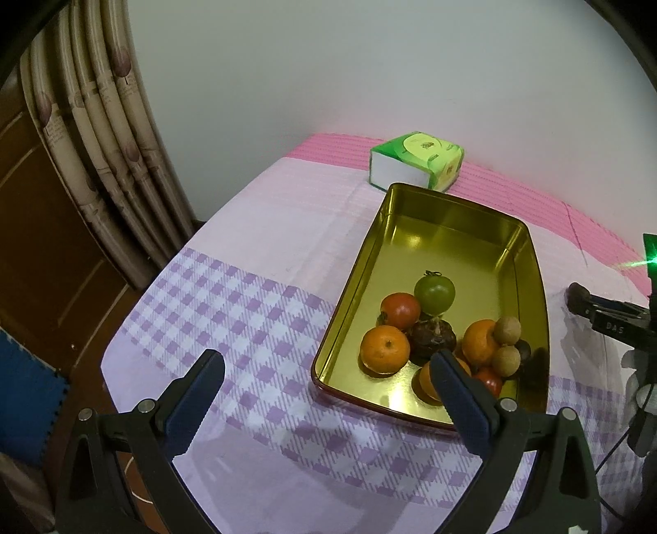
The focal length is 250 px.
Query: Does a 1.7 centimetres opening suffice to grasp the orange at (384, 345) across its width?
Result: no
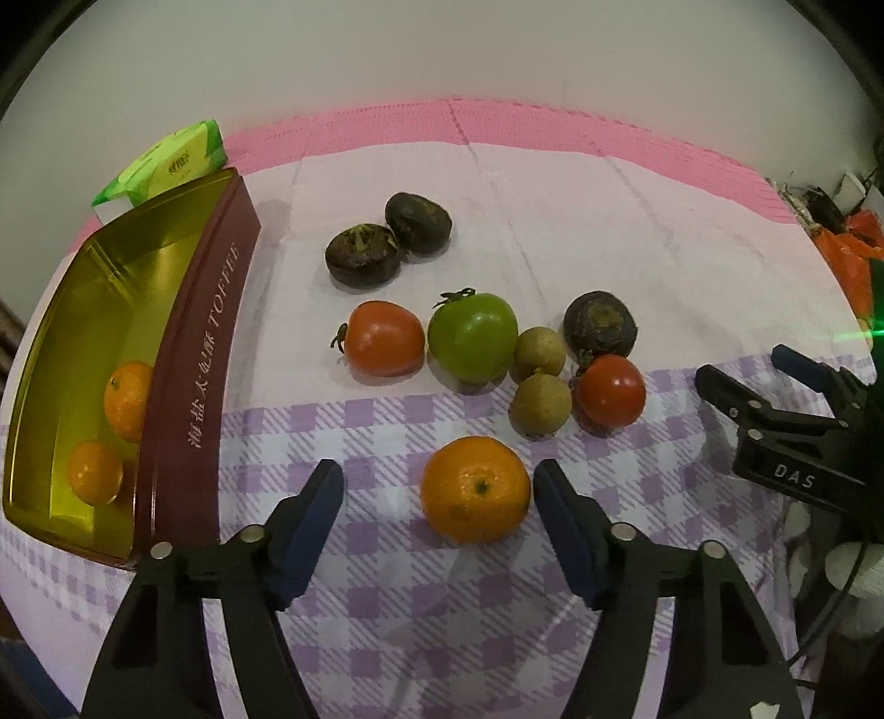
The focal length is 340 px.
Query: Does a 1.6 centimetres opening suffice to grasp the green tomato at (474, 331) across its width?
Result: no
